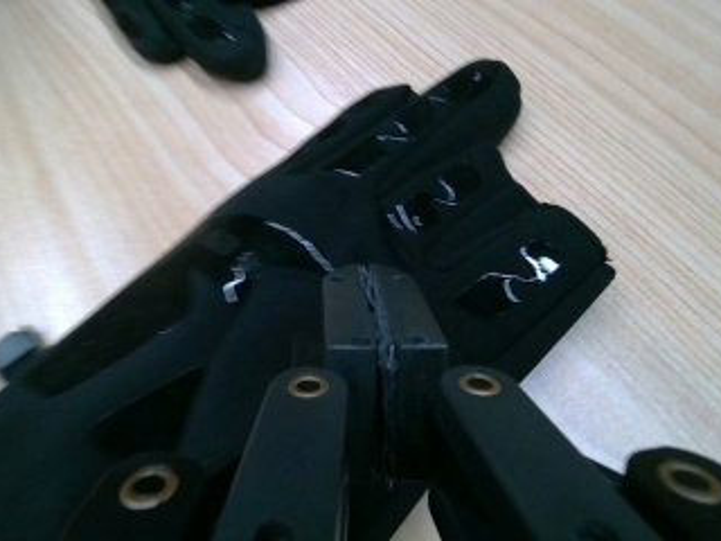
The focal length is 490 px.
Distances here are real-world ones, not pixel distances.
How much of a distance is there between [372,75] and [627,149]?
3.63 inches

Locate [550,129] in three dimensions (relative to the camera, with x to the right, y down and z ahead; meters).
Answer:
(0.066, -0.049, 0.175)

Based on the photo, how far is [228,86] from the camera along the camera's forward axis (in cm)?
18.0

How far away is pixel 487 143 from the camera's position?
0.166 meters

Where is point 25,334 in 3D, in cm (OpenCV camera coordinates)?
(-9.6, 1.9, 13.3)

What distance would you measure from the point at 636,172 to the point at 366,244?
3.89 inches

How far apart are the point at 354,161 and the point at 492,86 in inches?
2.22

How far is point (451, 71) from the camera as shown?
18.6 cm

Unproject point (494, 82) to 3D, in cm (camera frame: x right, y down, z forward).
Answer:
(4.6, -6.5, 17.1)

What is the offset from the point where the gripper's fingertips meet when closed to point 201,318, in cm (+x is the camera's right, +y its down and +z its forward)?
(-3.9, 0.5, 0.5)

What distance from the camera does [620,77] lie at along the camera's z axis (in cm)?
18.7

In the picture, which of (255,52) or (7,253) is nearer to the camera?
(7,253)

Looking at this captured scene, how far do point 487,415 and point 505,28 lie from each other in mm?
181

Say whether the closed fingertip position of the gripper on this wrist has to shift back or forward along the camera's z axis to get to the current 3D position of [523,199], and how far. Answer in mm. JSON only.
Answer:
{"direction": "forward", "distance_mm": 35}

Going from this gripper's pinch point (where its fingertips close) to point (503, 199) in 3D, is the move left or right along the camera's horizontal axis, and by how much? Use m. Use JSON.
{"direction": "right", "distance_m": 0.041}

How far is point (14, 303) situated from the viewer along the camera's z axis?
0.138 metres

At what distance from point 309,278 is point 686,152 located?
0.137 metres

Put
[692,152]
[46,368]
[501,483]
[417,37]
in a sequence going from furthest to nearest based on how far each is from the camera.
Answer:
[417,37], [692,152], [46,368], [501,483]

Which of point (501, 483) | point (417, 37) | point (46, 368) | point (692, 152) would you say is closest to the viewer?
point (501, 483)

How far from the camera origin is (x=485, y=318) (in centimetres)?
11.6

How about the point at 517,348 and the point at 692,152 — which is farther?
the point at 692,152

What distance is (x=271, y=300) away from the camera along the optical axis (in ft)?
0.394

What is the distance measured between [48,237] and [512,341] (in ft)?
0.461

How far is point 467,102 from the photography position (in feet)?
0.554

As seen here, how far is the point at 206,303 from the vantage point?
120mm

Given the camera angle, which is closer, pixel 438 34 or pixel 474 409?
pixel 474 409

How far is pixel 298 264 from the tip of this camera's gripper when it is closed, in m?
0.023
